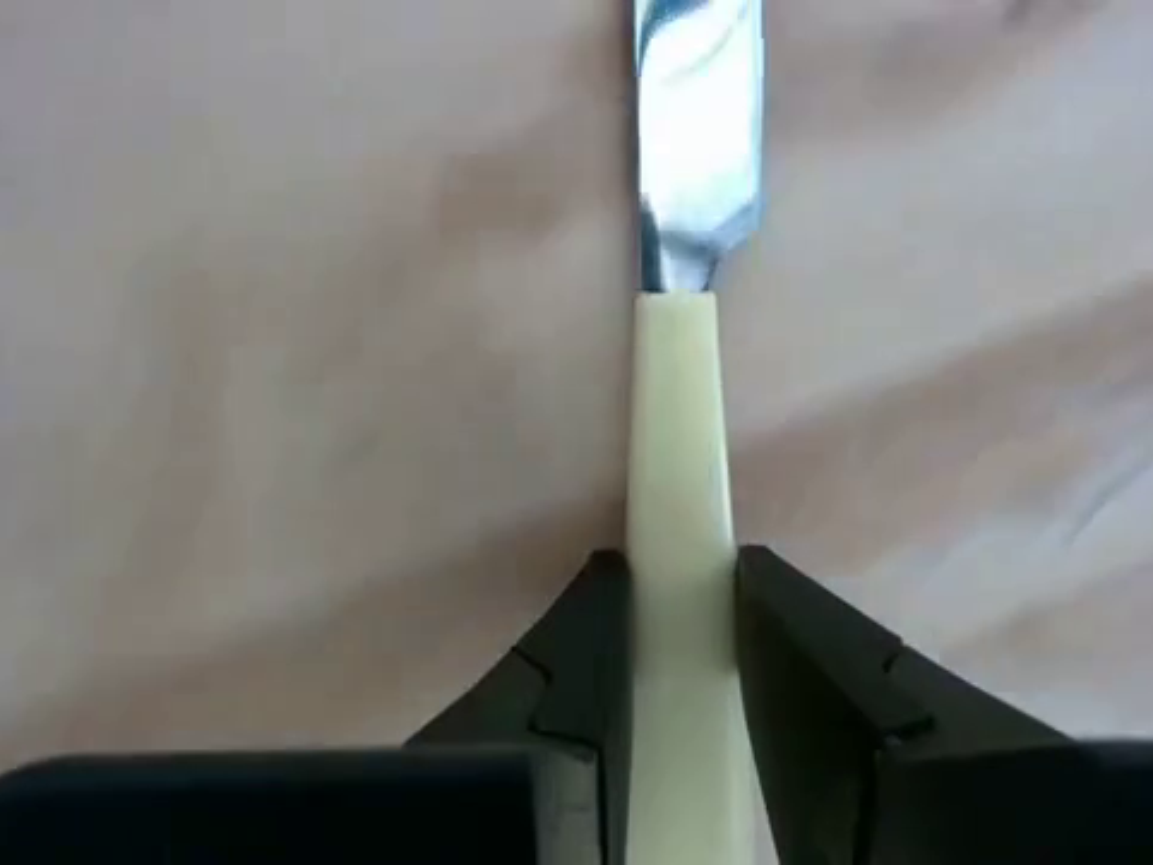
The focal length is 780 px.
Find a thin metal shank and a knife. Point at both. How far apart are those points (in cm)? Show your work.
Thin metal shank: pixel (693, 248), depth ≈ 10.4 cm
Knife: pixel (671, 380), depth ≈ 10.5 cm
Difference in the image plane ≈ 1.8 cm
Depth difference = 10.5 - 10.4 = 0.1 cm
Distance = √(difference in the image plane² + depth difference²) = √(1.8² + 0.1²) = 1.8 cm
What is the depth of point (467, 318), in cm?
10.1
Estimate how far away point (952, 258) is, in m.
0.112
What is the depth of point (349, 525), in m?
0.103
